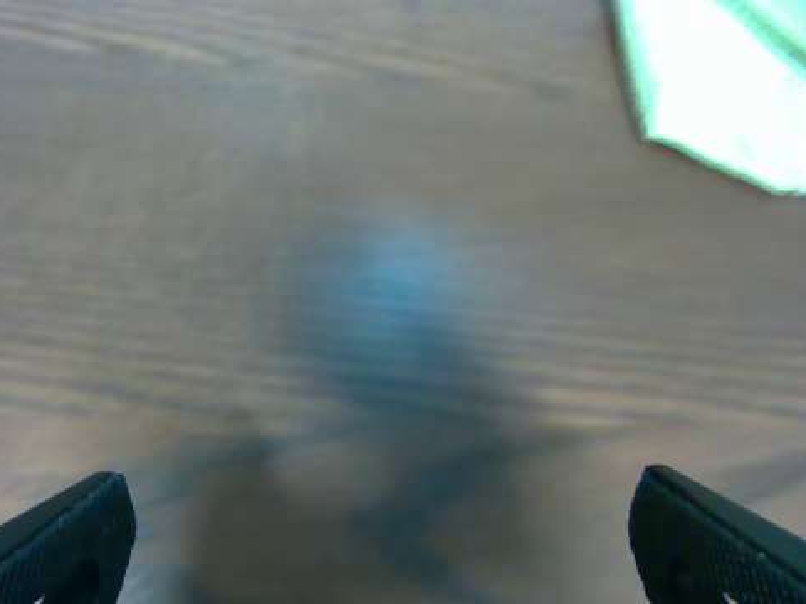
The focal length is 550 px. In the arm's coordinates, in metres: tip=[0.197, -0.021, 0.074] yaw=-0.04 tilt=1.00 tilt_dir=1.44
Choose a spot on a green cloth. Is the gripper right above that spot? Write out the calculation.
Green cloth: pixel (768, 86)
Where the gripper would land: (324, 551)
Error right in the image ~ 0.231 m
Error up in the image ~ 0.239 m
Image right, in the arm's axes = (cos(yaw), sin(yaw)) = (cos(-0.04), sin(-0.04)) = (0.999, -0.040)
Image up, in the arm's axes = (-sin(yaw), cos(yaw)) = (0.040, 0.999)
Move = error right * image right + error up * image up = 0.231 * (0.999, -0.040) + 0.239 * (0.040, 0.999) = (0.240, 0.230) m
Goal = tip + move = (0.197, -0.021) + (0.240, 0.230) = (0.437, 0.209) m
Length of the move = sqrt(0.240**2 + 0.230**2) = 0.332 m
Lined up (within 0.02 m)? 0.332 >= 0.02, so no
